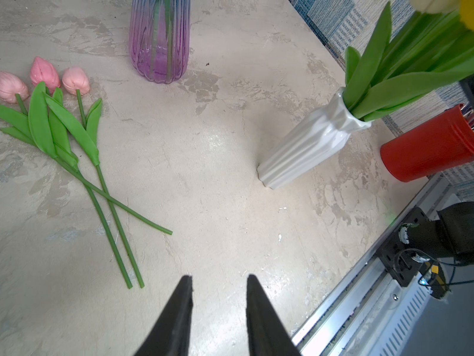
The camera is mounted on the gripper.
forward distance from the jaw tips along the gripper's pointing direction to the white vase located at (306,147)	185 millimeters
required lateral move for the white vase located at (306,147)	Right
